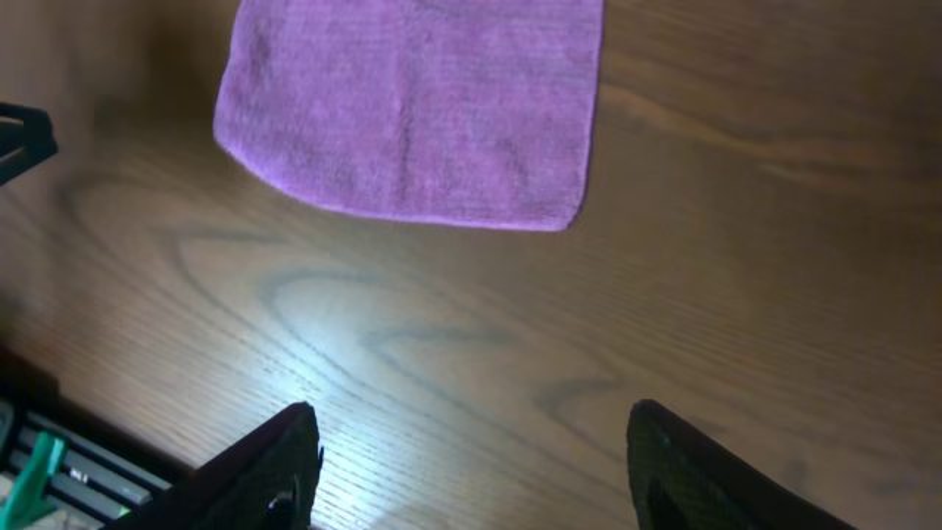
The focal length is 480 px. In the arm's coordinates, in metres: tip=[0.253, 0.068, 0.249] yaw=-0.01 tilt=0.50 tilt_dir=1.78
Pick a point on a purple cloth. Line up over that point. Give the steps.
Purple cloth: at (404, 105)
Where the gripper would land: (511, 331)
Offset right in the picture ≈ -0.081 m
Offset up in the picture ≈ 0.171 m
Picture right, in the arm's axes = (cos(yaw), sin(yaw)) = (cos(-0.01), sin(-0.01)) = (1.000, -0.010)
Picture up, in the arm's axes = (-sin(yaw), cos(yaw)) = (0.010, 1.000)
Move = offset right × picture right + offset up × picture up = -0.081 × (1.000, -0.010) + 0.171 × (0.010, 1.000) = (-0.079, 0.172) m
Target = tip + move = (0.253, 0.068) + (-0.079, 0.172) = (0.174, 0.240) m
Length of the move = √((-0.079)² + 0.172²) = 0.189 m
Lined up before the move (within 0.02 m)? 0.189 ≥ 0.02, so no
